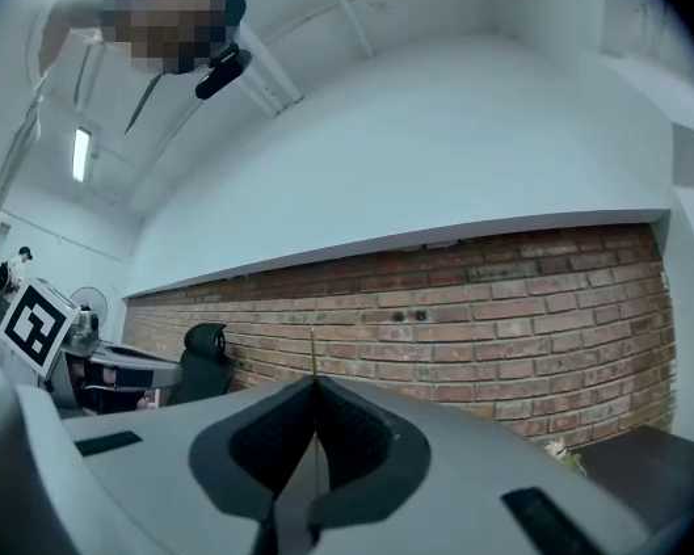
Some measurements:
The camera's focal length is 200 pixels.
Q1. From this vantage point, how far off is the spot at (x=315, y=318)? No need to be exact. Tell me briefly.
A1. Roughly 747 mm from the viewpoint.

Q2. Please determine whether the spot at (x=207, y=238) is closer to the camera than the spot at (x=222, y=263). Return a boolean.
A2. False

Q3. The spot at (x=289, y=135) is less than 2000 mm from camera, true? Return a boolean.
A3. True

Q4. Based on this photo, what's the distance between the spot at (x=408, y=295) and the spot at (x=207, y=238)? No need to be exact. Tell me briefly.
A4. Estimated: 1180 mm.

Q5. The spot at (x=432, y=312): more than 1300 mm from the lens or not? Return a boolean.
A5. False

Q6. What's the camera's distance to the spot at (x=408, y=295)? No need to be exact. Tell me briefly.
A6. It's about 640 mm away.

Q7. Checking: how far is the spot at (x=159, y=371) from my camera right now? No need to be exact. Tell me briefly.
A7. The spot at (x=159, y=371) sits about 139 mm away.

